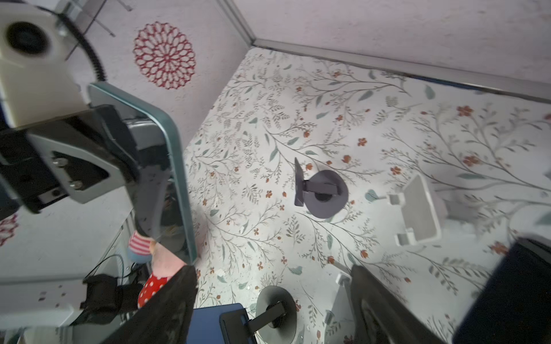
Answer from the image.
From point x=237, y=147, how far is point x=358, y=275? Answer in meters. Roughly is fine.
Around 0.47 m.
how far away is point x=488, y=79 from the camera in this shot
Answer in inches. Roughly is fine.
Point x=488, y=79 sits about 12 in away.
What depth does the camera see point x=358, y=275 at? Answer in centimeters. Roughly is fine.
It's about 9 cm away.
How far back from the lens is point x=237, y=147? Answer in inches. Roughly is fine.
It's about 21 in away.
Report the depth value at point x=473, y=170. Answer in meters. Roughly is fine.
Depth: 0.26 m.
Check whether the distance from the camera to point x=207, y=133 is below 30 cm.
No
